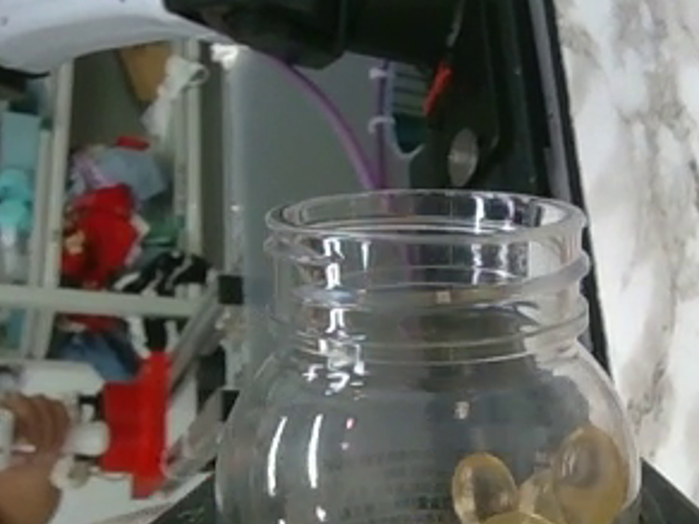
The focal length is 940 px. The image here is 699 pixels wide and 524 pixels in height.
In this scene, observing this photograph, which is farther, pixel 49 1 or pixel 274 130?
pixel 274 130

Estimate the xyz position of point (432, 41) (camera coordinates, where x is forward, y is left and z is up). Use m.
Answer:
(0.503, -0.045, 0.114)

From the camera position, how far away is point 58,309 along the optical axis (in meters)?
2.28

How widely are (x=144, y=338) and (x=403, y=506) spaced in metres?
2.34

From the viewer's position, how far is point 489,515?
3.63 inches

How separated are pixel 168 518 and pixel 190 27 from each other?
405mm

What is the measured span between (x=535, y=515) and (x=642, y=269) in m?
0.28

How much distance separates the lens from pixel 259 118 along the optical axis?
0.93 metres

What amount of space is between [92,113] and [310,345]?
2.69m

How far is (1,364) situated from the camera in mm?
2537

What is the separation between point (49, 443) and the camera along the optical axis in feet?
3.52

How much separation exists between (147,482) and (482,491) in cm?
111.2

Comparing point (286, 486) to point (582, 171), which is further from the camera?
point (582, 171)

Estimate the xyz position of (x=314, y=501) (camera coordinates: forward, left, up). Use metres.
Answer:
(0.095, 0.003, -0.024)

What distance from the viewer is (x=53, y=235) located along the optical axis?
2327 mm

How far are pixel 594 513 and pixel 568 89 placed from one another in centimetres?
34.5

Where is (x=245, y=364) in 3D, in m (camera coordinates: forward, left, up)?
(0.909, 0.096, -0.099)

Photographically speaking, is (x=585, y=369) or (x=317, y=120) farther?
(x=317, y=120)

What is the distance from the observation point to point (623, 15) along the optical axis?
0.38 metres

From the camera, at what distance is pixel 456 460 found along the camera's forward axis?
0.09m

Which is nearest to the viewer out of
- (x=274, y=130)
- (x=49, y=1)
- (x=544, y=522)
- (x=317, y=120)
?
(x=544, y=522)

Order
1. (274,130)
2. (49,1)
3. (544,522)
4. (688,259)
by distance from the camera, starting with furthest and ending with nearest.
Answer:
1. (274,130)
2. (49,1)
3. (688,259)
4. (544,522)

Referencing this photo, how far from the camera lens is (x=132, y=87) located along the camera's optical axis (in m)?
2.69
